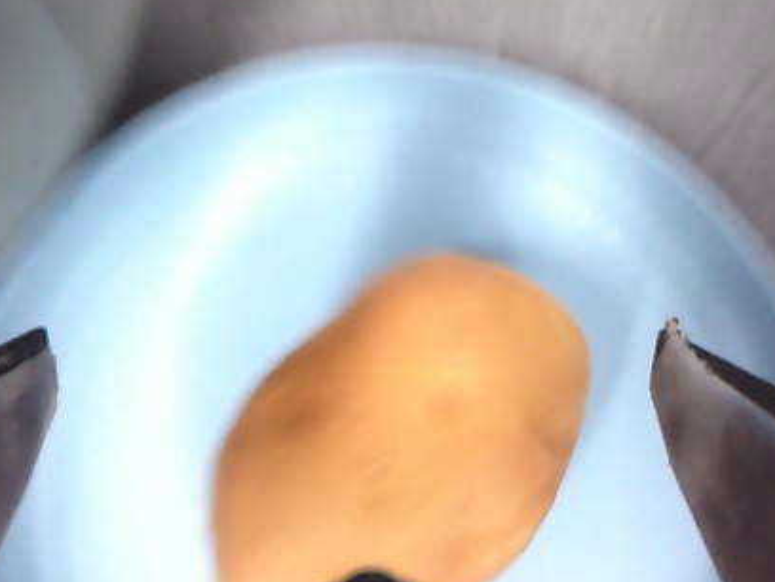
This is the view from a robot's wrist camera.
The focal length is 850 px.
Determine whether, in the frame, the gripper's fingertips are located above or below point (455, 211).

below

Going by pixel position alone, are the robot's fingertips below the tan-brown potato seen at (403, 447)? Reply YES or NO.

NO

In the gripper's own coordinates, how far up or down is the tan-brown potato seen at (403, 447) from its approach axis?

1.2 inches down

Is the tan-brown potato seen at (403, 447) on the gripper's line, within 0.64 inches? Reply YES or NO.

NO

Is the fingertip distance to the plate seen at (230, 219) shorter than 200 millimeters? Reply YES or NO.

YES

